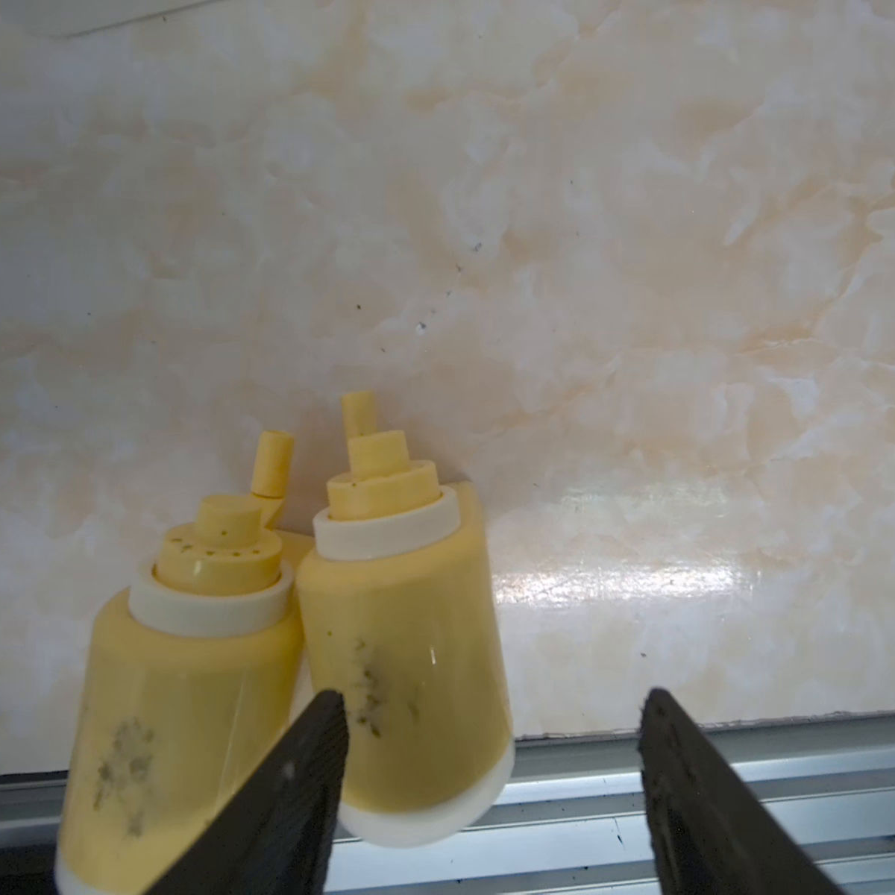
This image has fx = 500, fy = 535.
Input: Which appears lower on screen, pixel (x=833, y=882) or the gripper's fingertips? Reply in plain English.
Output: In the picture, pixel (x=833, y=882) appears lower than the gripper's fingertips.
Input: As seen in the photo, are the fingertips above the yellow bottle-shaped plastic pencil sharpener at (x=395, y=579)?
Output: No.
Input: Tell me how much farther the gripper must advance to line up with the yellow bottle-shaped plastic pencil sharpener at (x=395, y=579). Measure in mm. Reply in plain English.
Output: The remaining forward travel before the fingers are even with the yellow bottle-shaped plastic pencil sharpener at (x=395, y=579) is 20 mm.
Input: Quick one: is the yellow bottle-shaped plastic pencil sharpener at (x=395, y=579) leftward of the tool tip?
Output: Yes
